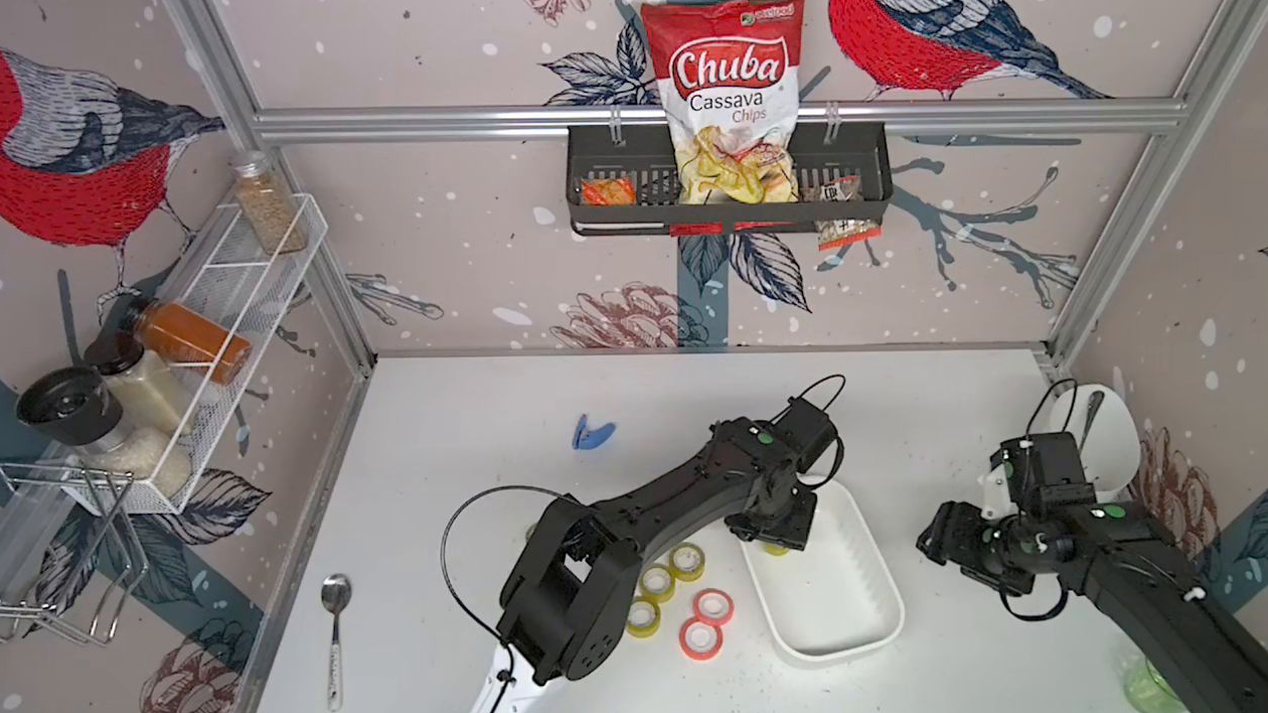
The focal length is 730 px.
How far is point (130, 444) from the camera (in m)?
0.635
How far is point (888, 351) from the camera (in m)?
1.257
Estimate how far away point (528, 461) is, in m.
1.079
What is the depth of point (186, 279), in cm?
81.2
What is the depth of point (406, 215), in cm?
108.7
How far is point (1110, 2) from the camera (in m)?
0.860
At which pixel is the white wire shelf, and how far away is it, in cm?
(187, 398), 68.5 cm
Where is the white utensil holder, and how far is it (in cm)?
(1102, 422), 96.3 cm
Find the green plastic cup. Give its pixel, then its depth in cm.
(1145, 693), 82.8 cm
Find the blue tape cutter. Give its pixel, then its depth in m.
(586, 438), 1.095 m
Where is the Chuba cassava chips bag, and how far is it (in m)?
(726, 72), 0.819 m
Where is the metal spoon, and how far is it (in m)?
(336, 587), 0.943 m
